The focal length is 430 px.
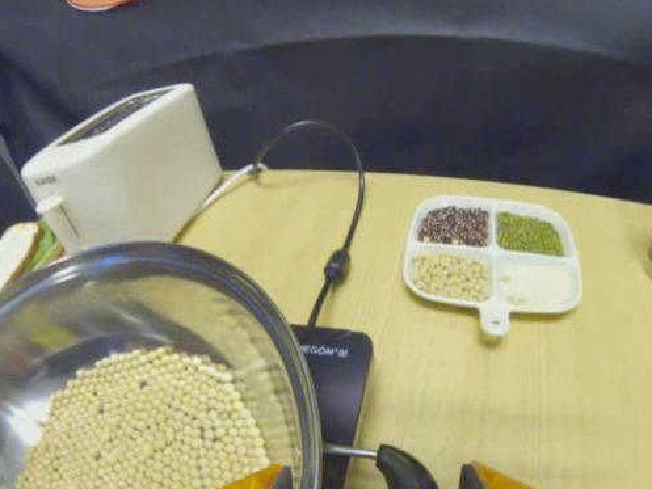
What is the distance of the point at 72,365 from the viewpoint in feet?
0.764

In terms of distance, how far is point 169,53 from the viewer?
645mm

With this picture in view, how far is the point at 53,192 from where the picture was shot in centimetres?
35.4

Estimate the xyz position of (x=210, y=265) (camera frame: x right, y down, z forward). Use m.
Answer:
(-0.056, 0.010, 0.206)

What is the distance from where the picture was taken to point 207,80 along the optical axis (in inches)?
25.93

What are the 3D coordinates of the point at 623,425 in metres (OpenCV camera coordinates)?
(0.179, 0.112, 0.192)

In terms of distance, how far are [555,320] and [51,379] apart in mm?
345

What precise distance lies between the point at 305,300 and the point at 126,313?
0.133m

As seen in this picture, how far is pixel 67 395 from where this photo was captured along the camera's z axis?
219mm

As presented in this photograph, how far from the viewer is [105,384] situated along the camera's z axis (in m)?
0.222

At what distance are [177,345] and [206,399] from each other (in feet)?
0.144

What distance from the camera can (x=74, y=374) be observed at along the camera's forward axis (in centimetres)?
23.0

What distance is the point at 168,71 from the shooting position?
2.175 feet

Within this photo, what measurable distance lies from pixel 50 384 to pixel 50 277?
0.254ft

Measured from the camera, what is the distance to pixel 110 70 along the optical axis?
65.3 cm

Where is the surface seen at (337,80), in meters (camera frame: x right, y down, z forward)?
(0.012, -0.283, 0.611)

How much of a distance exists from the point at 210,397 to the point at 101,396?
7.5 cm

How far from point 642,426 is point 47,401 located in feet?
1.230
